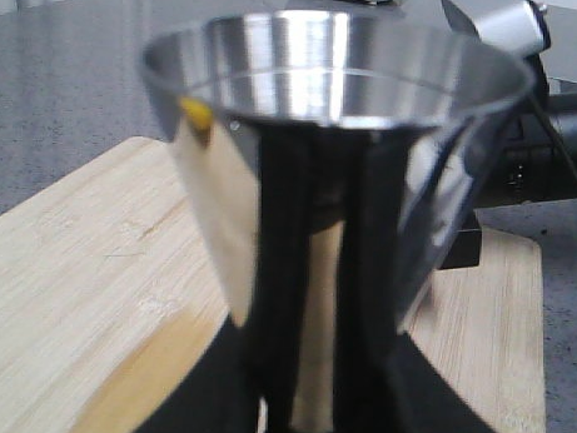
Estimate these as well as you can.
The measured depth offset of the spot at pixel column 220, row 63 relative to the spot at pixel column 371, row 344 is 2.5 centimetres.
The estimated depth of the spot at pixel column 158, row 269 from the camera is 30.8 centimetres.
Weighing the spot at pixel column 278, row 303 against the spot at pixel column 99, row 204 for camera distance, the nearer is the spot at pixel column 278, row 303.
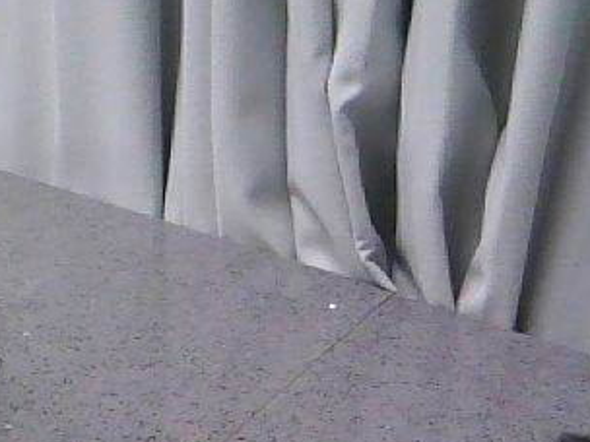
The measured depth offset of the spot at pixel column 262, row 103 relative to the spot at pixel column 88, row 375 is 14.2 centimetres.
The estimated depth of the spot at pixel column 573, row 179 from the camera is 59.2 centimetres.
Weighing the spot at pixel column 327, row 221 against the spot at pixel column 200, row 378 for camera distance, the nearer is the spot at pixel column 200, row 378.
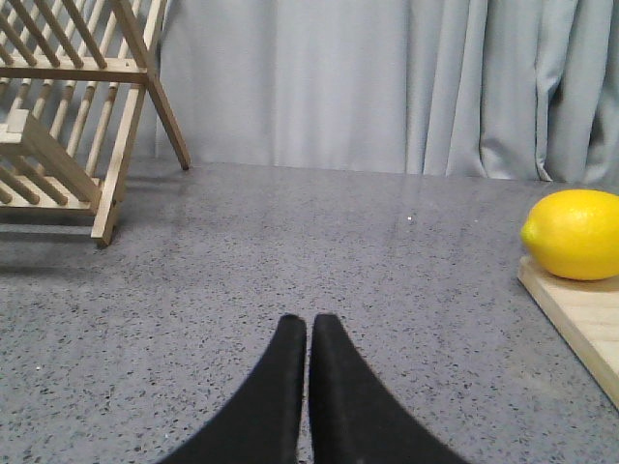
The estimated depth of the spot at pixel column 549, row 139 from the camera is 67.3 centimetres.
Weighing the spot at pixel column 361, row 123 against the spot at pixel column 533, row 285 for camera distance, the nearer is the spot at pixel column 533, row 285.
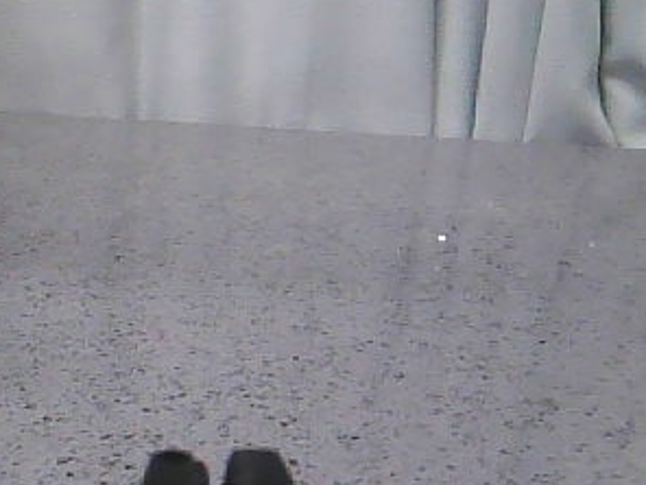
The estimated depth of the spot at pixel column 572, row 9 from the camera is 67.8 centimetres.
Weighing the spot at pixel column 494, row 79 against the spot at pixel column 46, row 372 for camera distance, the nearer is the spot at pixel column 46, row 372.
